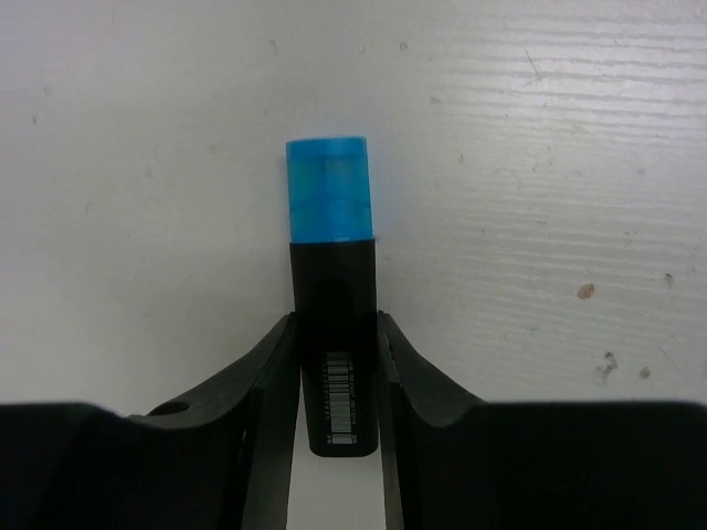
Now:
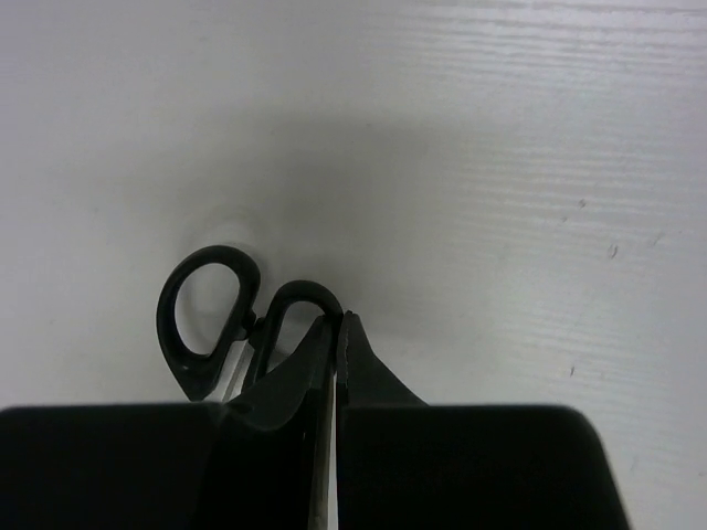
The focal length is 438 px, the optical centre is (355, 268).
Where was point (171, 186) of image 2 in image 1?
out of view
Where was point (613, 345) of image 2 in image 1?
out of view
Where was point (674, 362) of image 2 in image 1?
out of view
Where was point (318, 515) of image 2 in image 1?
on the gripper
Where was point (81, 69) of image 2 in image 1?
out of view
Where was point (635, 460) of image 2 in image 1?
out of view
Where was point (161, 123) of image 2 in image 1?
out of view
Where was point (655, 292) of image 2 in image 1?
out of view
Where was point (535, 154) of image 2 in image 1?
out of view
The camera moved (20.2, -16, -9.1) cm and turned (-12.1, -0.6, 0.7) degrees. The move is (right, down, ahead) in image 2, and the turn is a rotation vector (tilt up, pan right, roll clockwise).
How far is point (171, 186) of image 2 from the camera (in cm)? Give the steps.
Match in image 1: out of view, so can't triangulate
Depth by eye ≈ 15.8 cm
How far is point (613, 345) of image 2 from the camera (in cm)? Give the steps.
Match in image 1: out of view, so can't triangulate
Depth by eye ≈ 15.1 cm
